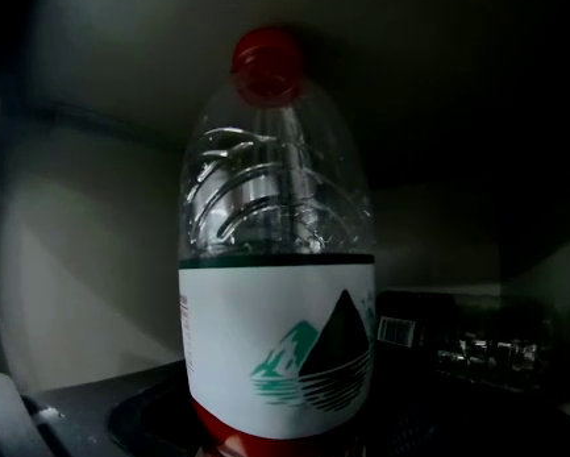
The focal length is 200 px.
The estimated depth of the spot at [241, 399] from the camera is 3.3 cm.
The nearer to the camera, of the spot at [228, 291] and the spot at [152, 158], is the spot at [228, 291].
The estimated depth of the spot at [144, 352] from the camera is 12.1 cm.
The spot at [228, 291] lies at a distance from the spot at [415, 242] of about 28.7 cm.
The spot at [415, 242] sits 24.9 cm from the camera.
